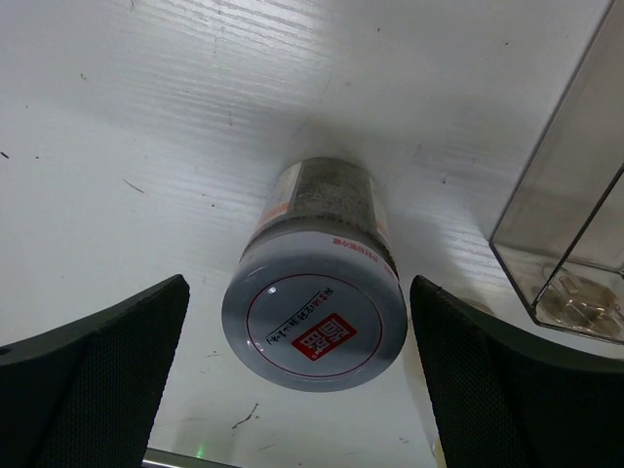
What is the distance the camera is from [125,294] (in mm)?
246

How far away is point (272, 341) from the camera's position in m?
0.128

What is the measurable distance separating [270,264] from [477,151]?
0.128 meters

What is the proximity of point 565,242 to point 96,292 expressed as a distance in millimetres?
283

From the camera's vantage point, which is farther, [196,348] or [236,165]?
[196,348]

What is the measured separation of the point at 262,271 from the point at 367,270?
0.031 metres

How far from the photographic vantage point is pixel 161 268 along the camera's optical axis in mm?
234

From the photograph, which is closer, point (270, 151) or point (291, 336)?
point (291, 336)

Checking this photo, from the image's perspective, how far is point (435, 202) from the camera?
0.201 meters

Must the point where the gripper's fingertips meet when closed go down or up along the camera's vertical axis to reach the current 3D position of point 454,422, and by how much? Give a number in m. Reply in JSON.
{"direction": "down", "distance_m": 0.034}

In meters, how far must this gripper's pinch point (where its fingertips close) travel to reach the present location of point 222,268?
0.094

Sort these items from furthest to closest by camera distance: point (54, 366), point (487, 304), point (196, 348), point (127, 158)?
point (196, 348) > point (487, 304) > point (127, 158) > point (54, 366)

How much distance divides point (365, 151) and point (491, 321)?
11.4 cm

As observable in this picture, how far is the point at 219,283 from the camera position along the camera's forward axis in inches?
9.29

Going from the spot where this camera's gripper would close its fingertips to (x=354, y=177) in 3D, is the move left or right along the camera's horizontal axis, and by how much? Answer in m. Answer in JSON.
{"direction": "right", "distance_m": 0.025}

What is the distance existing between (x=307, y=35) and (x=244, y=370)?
216 mm

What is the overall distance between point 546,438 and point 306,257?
69 millimetres

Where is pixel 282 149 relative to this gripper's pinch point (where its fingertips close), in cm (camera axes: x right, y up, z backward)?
(-0.9, 6.1, -4.4)

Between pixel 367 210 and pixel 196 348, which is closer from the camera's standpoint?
pixel 367 210

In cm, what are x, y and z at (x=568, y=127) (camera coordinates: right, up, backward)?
(12.0, 5.2, -17.7)

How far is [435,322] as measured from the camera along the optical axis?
0.394ft

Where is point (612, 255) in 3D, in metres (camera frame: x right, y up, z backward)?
(0.165, -0.010, -0.208)

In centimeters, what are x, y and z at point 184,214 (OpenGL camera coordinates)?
(-7.1, 1.3, -21.5)

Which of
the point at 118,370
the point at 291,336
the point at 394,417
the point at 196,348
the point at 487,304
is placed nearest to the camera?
the point at 118,370

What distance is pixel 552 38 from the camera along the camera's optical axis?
16.1 cm

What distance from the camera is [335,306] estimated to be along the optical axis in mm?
118

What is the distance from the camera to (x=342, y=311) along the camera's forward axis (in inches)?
4.69
